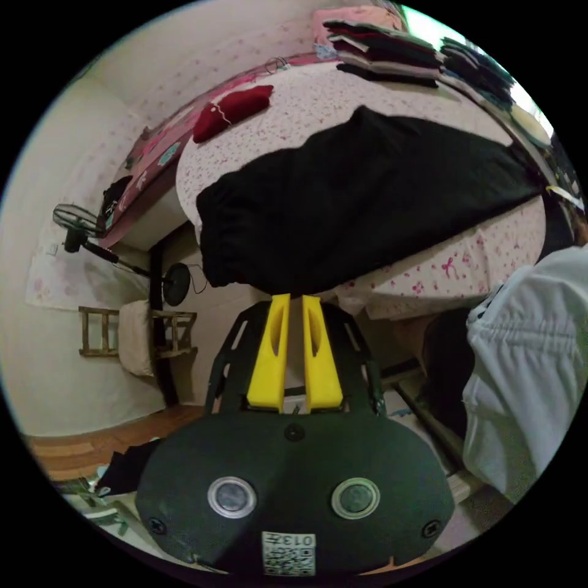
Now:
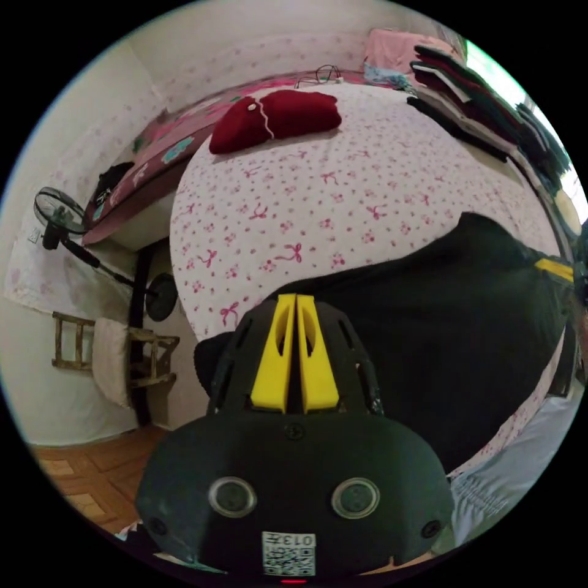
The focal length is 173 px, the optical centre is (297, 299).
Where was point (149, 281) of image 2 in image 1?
[164, 272]
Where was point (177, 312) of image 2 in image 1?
[192, 292]
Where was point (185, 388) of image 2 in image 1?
[206, 357]
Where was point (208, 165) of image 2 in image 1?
[195, 151]
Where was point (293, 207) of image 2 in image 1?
[242, 153]
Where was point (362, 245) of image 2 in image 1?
hidden
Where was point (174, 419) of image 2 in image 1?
[198, 394]
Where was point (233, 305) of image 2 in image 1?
hidden
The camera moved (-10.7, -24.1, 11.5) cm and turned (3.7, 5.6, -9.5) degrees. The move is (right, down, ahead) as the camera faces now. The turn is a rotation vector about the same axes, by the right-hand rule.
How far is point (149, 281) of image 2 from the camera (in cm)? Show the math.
Same point in image 1: (164, 272)
Lens distortion: too large to triangulate
Depth ≈ 122.0 cm
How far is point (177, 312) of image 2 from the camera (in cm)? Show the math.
Same point in image 1: (192, 292)
Lens distortion: too large to triangulate
Depth ≈ 111.4 cm
